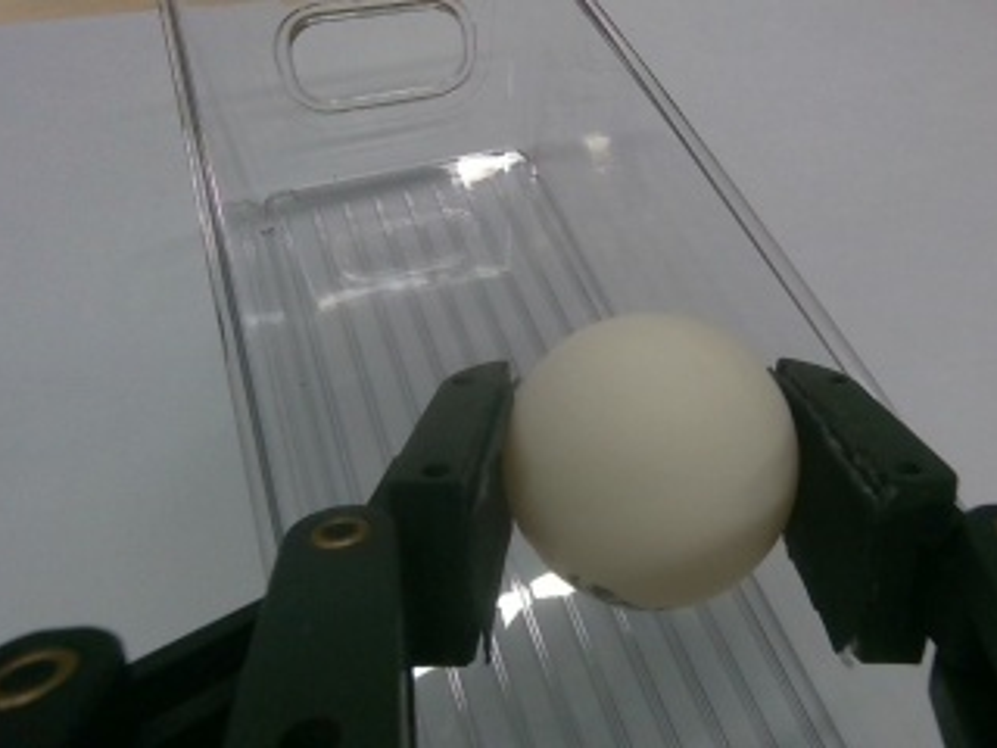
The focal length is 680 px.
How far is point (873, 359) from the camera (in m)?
0.215
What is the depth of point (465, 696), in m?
0.151
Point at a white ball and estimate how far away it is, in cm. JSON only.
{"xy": [652, 525], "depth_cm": 7.5}
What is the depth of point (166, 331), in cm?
19.1
